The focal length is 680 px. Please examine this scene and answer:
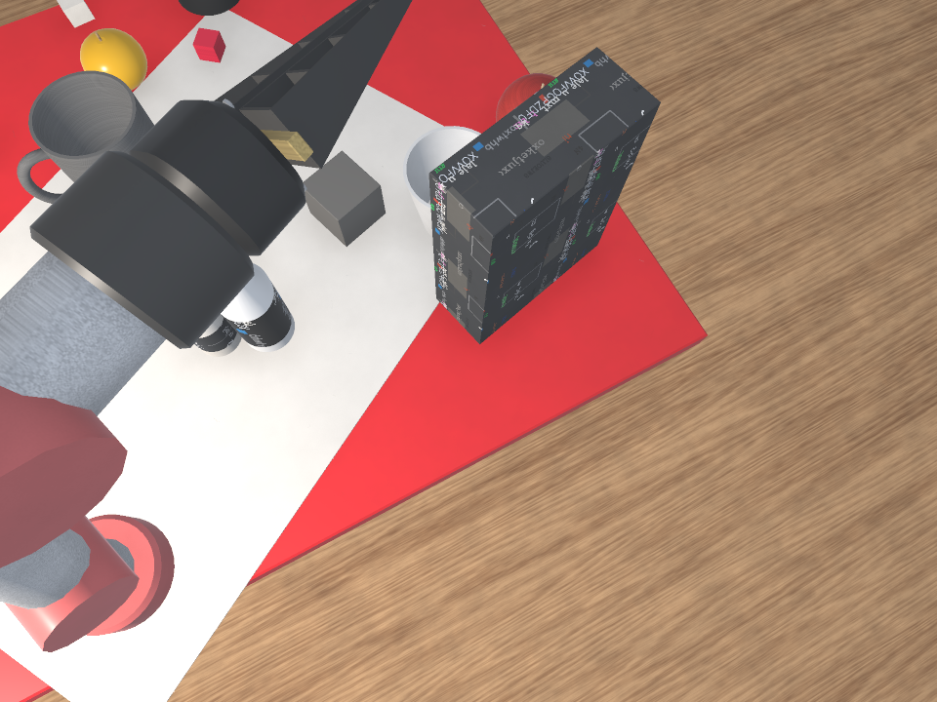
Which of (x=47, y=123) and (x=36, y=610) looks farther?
(x=47, y=123)

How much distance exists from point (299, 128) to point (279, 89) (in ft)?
0.11

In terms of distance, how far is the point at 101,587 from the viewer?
46.1cm

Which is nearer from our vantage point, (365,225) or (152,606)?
(152,606)

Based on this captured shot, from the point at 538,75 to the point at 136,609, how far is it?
0.59 metres

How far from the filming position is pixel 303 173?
0.70 meters

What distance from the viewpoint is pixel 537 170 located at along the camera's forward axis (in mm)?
453

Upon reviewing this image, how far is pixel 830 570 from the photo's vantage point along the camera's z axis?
1.36m

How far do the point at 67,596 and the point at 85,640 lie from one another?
0.14 meters

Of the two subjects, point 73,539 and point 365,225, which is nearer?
point 73,539

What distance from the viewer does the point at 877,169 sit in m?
1.66

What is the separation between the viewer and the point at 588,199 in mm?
529

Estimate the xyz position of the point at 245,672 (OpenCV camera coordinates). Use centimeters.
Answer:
(-42.1, 60.7, 128.2)

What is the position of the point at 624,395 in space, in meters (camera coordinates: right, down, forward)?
(0.336, 0.096, 1.466)

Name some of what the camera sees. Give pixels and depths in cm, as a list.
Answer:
- cube (344, 198): 63.1 cm

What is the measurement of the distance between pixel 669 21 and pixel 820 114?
1.490ft

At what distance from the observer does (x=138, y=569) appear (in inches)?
21.39

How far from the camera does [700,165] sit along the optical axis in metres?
1.65
